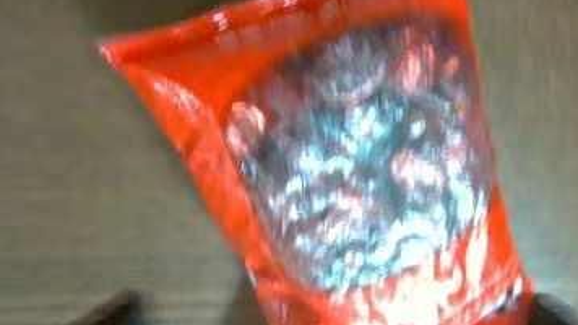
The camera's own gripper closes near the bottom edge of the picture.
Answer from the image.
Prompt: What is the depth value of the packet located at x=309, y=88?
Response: Close to 5.2 in.

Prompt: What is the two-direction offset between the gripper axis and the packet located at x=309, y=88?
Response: Go 0.2 in left and 1.0 in up.

